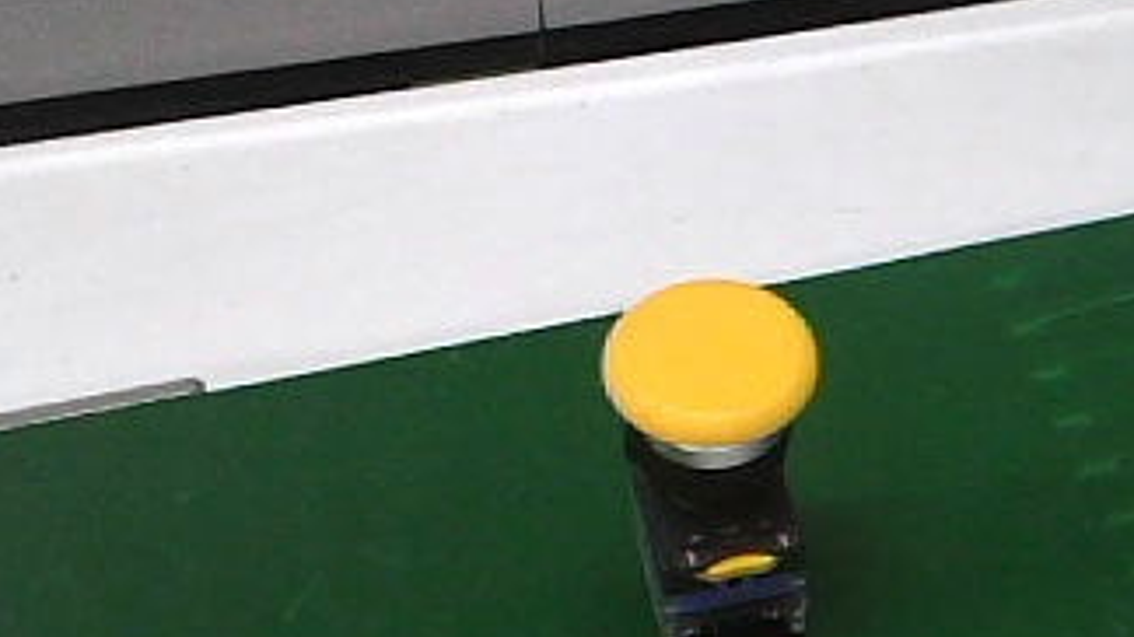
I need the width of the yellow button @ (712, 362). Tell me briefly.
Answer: Roughly 1.4 in.
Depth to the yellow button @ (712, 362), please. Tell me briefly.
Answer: Close to 11.5 in.
